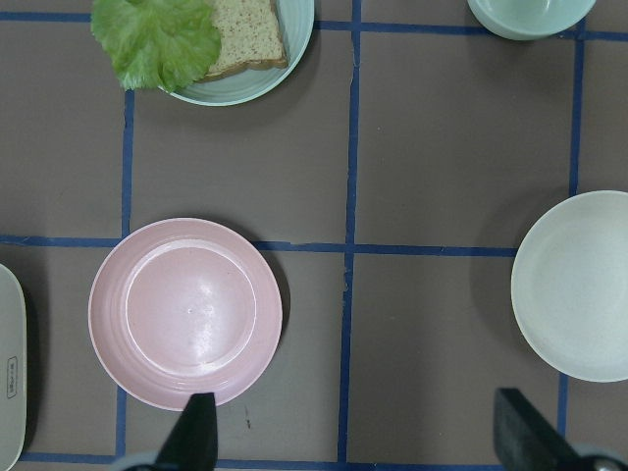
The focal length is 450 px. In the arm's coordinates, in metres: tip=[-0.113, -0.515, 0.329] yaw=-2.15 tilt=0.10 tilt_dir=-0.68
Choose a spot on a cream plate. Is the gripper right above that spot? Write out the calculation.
Cream plate: at (579, 285)
Spot straight below the gripper: (325, 286)
Error right in the picture ≈ 0.277 m
Error up in the picture ≈ -0.001 m
Picture right, in the arm's axes = (cos(yaw), sin(yaw)) = (cos(-2.15), sin(-2.15)) = (-0.547, -0.837)
Picture up, in the arm's axes = (-sin(yaw), cos(yaw)) = (0.837, -0.547)
Move = error right · picture right + error up · picture up = 0.277 · (-0.547, -0.837) + (-0.001) · (0.837, -0.547) = (-0.152, -0.231) m
Target = tip + move = (-0.113, -0.515) + (-0.152, -0.231) = (-0.265, -0.746) m
Distance to move = √((-0.152)² + (-0.231)²) = 0.277 m
Lined up (within 0.02 m)? 0.277 ≥ 0.02, so no
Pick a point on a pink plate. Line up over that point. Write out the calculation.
Pink plate: at (185, 312)
Spot straight below the gripper: (325, 286)
Error right in the picture ≈ -0.152 m
Error up in the picture ≈ -0.027 m
Picture right, in the arm's axes = (cos(yaw), sin(yaw)) = (cos(-2.15), sin(-2.15)) = (-0.547, -0.837)
Picture up, in the arm's axes = (-sin(yaw), cos(yaw)) = (0.837, -0.547)
Move = error right · picture right + error up · picture up = -0.152 · (-0.547, -0.837) + (-0.027) · (0.837, -0.547) = (0.061, 0.142) m
Target = tip + move = (-0.113, -0.515) + (0.061, 0.142) = (-0.052, -0.373) m
Distance to move = √(0.061² + 0.142²) = 0.155 m
Lined up to begin with (within 0.02 m)? 0.155 ≥ 0.02, so no
